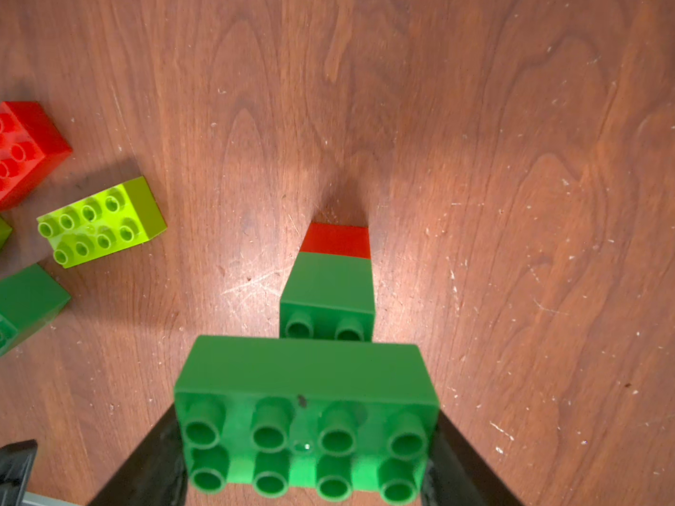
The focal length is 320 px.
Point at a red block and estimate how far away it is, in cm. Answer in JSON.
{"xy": [13, 152], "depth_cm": 16.8}
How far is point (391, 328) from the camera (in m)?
0.19
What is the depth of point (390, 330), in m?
0.19
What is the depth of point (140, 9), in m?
0.16
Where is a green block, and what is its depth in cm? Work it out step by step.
Location: (318, 414)
Edges: (177, 412), (434, 426)
Span in the image = √((434 - 177)² + (426 - 412)²) = 257 px
True span ≈ 6.2 cm
Distance = focal length × true span / span in the image = 320 × 6.2 / 257 = 7.7 cm
